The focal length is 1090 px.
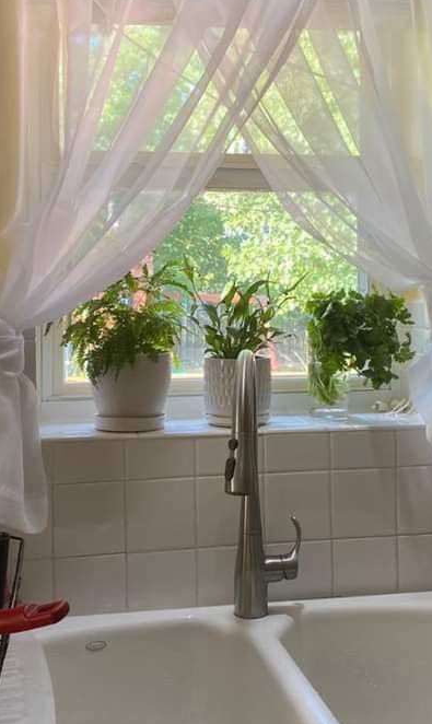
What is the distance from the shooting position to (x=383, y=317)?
195 cm

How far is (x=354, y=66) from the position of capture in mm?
1830

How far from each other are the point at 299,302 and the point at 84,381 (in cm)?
44

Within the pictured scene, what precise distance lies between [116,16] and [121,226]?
1.13 ft

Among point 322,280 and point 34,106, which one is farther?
point 322,280

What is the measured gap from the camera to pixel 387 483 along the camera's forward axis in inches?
77.6

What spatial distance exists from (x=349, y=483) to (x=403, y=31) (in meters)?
0.81

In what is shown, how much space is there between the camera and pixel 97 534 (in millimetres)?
1889

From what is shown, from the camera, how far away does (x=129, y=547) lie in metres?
1.90

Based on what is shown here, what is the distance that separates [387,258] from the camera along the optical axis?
1.84 metres

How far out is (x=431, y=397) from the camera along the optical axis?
1.90 m

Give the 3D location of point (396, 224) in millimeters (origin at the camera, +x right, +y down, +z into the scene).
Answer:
(308, -234, 1835)

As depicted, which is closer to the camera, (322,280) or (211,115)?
(211,115)

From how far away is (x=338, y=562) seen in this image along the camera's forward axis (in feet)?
6.44

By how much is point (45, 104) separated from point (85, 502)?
668mm

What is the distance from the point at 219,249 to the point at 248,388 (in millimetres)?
424

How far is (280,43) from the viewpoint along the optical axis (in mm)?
1760

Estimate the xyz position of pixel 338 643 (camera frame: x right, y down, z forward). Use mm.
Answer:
(207, 472, 1876)

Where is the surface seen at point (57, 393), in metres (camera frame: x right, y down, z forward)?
(-0.29, 0.06, 2.05)

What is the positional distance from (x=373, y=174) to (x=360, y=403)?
507 millimetres
